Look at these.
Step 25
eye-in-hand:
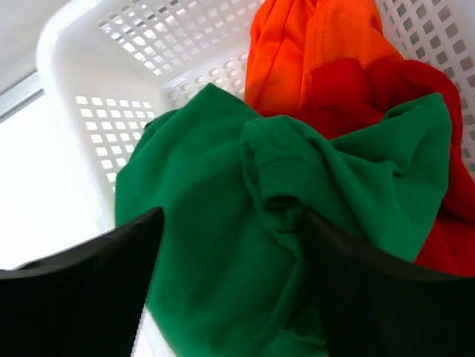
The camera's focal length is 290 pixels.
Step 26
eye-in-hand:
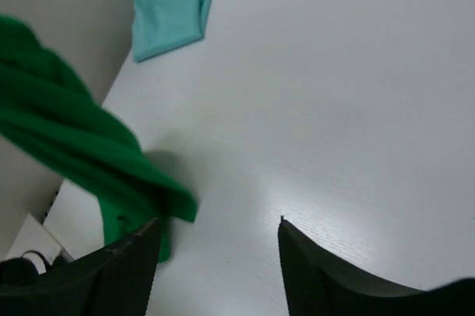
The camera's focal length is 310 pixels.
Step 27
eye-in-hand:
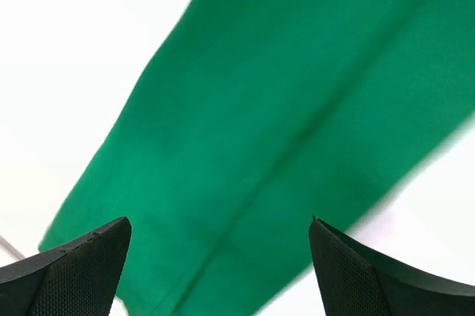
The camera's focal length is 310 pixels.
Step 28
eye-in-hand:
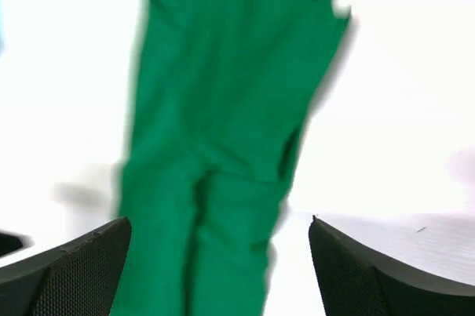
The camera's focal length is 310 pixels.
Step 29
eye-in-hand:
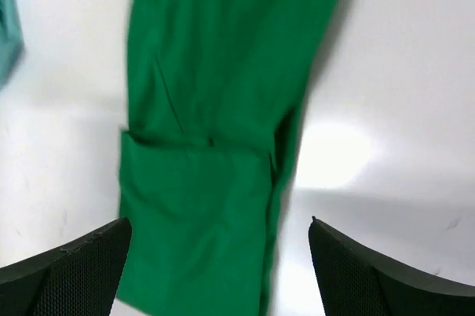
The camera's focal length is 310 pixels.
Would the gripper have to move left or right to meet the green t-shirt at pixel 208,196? left
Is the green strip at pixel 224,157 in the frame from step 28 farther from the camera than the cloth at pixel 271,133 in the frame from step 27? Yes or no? yes
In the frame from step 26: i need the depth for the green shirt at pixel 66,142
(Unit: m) 0.337
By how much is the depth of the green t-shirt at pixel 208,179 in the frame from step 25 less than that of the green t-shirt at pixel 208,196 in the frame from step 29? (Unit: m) 0.114
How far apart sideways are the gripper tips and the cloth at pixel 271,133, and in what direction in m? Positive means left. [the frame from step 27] -0.031
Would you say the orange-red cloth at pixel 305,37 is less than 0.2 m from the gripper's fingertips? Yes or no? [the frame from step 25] yes
